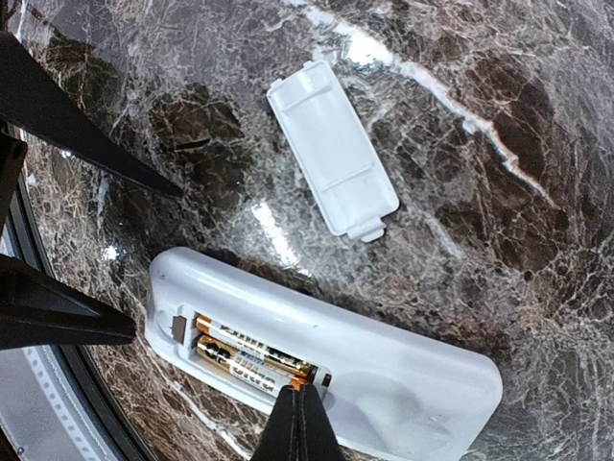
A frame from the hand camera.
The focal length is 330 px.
### From the camera, how far is point (62, 323)?
About 8.3 centimetres.

### Give me the range from the camera to point (111, 433).
About 18.0 centimetres.

### i need the depth for point (503, 84)
About 8.2 centimetres.

### Point (55, 441) is how far from point (302, 443)?
About 35.5 centimetres.

